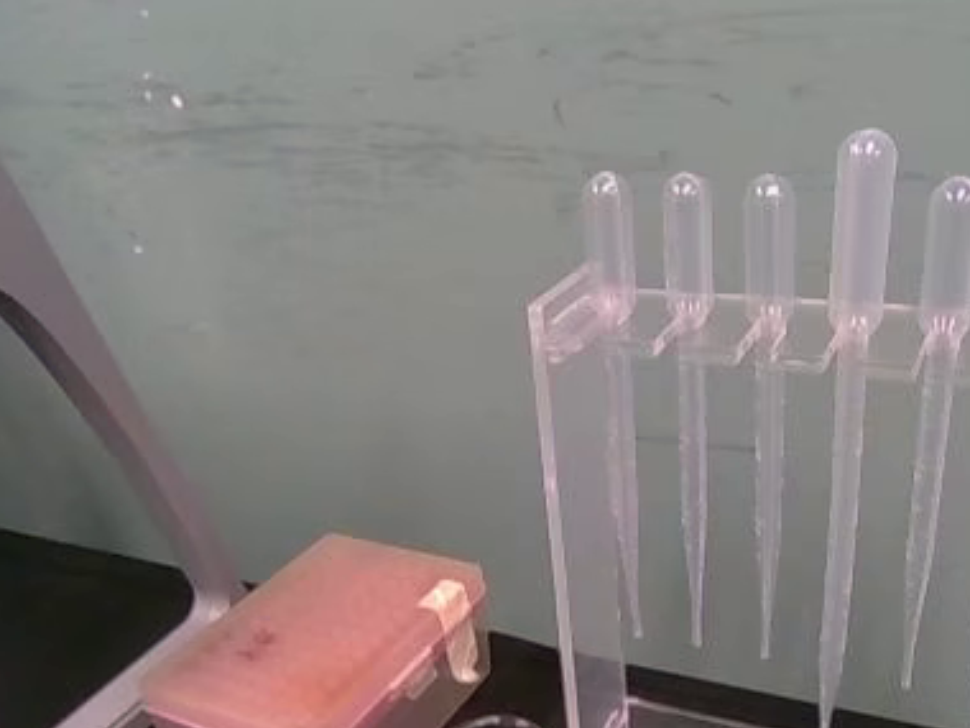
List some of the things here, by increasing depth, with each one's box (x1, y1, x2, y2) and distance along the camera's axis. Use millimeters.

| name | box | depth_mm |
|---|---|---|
| plastic transfer pipette | [743, 174, 796, 659] | 265 |
| plastic transfer pipette | [664, 174, 715, 646] | 273 |
| plastic transfer pipette | [582, 171, 643, 636] | 282 |

